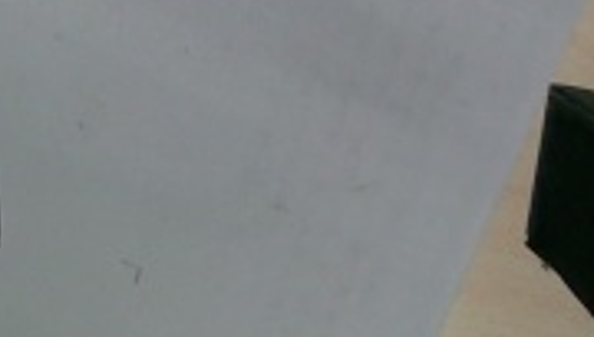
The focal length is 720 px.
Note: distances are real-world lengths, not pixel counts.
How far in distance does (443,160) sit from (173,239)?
0.308 ft

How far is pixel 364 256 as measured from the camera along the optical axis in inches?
9.88

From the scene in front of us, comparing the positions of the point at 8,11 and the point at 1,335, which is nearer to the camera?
the point at 8,11

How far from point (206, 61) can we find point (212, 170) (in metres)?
0.036

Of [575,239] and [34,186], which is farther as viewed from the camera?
[34,186]

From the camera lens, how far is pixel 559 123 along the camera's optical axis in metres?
0.101

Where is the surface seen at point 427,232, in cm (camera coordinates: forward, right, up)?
(25.2, 4.2, -2.1)

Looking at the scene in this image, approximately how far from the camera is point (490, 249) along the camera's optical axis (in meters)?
0.277

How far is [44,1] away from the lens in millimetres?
222

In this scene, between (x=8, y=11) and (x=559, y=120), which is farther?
(x=8, y=11)

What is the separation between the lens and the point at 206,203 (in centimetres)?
24.1

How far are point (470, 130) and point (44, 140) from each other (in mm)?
141

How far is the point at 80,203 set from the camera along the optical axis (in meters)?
0.236

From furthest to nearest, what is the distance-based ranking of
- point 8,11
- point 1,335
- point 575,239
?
1. point 1,335
2. point 8,11
3. point 575,239

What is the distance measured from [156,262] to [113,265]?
15mm

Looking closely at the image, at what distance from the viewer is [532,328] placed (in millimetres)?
285

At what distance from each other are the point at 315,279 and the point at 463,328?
2.59 inches

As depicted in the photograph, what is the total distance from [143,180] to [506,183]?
0.426ft

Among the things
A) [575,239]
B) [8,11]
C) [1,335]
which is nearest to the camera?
[575,239]

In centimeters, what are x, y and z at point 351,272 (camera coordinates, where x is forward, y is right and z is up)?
(25.2, 1.7, -3.4)

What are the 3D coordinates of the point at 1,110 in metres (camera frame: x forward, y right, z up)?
(0.227, -0.098, 0.019)

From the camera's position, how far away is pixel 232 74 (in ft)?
0.768

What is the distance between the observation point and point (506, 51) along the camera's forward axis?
24.3 cm
